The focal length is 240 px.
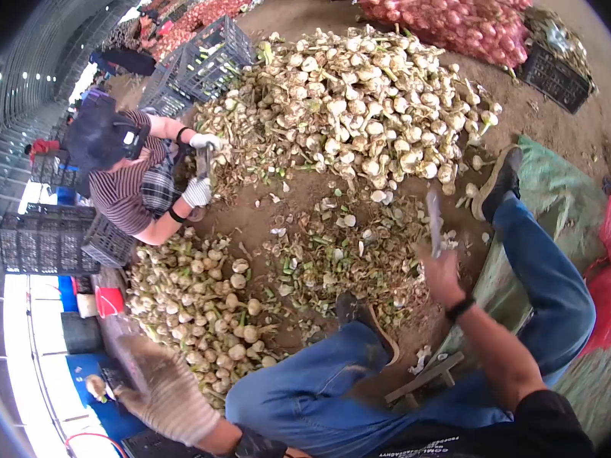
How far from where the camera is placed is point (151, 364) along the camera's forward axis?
216 mm

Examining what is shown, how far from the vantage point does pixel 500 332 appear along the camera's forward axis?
0.826 ft

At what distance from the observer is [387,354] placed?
1.715ft

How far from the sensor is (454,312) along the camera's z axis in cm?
35.5

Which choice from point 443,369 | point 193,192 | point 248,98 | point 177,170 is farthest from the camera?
point 177,170

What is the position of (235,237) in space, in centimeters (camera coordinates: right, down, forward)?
(-26.7, 3.3, 87.5)

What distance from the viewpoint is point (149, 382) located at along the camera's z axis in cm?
20.4

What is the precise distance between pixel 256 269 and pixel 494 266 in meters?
0.78

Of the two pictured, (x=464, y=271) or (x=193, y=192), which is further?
(x=193, y=192)

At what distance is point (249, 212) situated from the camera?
2.822 ft

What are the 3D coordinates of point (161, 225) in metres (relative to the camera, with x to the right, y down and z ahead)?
(-0.526, -0.017, 0.744)

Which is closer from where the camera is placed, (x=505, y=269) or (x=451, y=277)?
(x=451, y=277)

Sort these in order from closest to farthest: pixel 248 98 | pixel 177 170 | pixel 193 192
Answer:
pixel 193 192
pixel 248 98
pixel 177 170

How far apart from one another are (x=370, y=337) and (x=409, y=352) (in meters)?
0.19

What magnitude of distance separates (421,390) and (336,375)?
38.7cm

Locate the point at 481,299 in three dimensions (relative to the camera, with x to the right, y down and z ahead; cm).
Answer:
(49.9, 19.6, 50.5)

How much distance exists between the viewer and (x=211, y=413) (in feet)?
0.63

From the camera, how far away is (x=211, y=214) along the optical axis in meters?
0.95

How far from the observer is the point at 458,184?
588 millimetres

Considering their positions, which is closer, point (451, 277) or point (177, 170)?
point (451, 277)

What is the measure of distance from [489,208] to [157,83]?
5.880 feet

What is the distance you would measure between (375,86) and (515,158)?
450 mm

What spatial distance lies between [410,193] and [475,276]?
323 mm
